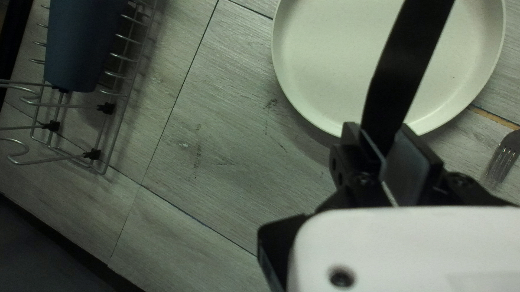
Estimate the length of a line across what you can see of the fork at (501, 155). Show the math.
Physical size ≈ 2.5 cm
Opposite edges: (495, 151), (514, 163)
Apparent size = sqrt((514 - 495)^2 + (163 - 151)^2) = 22 px
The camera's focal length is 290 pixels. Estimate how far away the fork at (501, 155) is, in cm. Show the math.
Distance from the camera = focal length * physical size / apparent size = 290 * 2.5 / 22 = 33.0 cm
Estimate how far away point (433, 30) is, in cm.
11.9
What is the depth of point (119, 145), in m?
0.48
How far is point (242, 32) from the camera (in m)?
0.41
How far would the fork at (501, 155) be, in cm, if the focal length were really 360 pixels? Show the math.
Distance from the camera = focal length * physical size / apparent size = 360 * 2.5 / 22 = 40.9 cm
